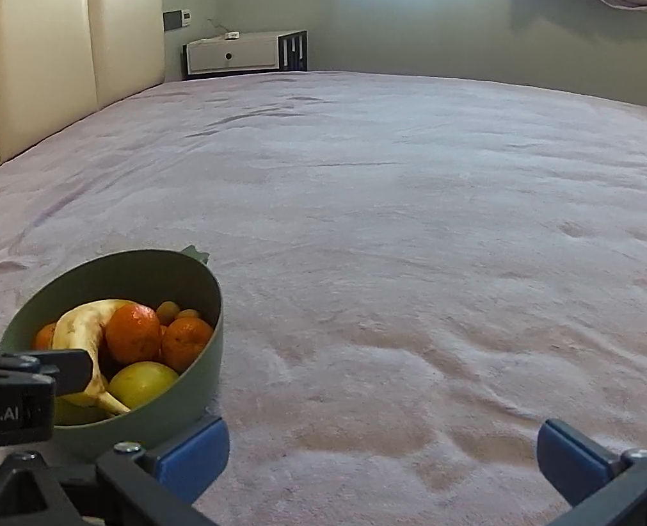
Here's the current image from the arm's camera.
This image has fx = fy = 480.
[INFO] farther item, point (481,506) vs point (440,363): point (440,363)
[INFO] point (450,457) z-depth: 12 inches
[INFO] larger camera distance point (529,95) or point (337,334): point (529,95)
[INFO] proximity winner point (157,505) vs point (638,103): point (157,505)
